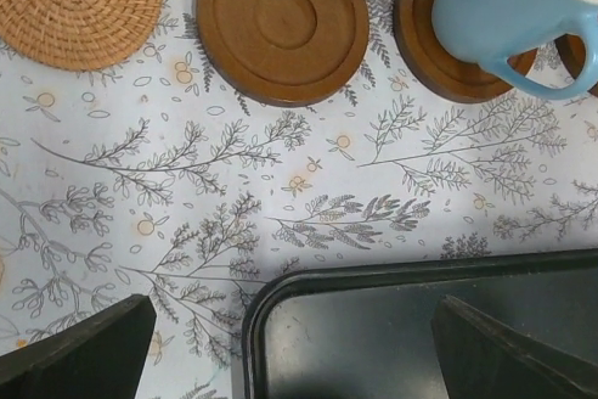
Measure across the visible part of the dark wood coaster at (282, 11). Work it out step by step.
Real size: about 10.7 cm
Edges: (198, 26), (368, 26)
Size in pixels = 368 - 198 = 170 px
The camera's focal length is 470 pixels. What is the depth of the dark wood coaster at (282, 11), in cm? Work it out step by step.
Depth = focal length * real size / size in pixels = 470 * 10.7 / 170 = 29.6 cm
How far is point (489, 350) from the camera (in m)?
0.107
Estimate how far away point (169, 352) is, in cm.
27.4
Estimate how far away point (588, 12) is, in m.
0.228
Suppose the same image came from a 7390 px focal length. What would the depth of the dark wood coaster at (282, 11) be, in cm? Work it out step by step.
Depth = focal length * real size / size in pixels = 7390 * 10.7 / 170 = 465.1 cm
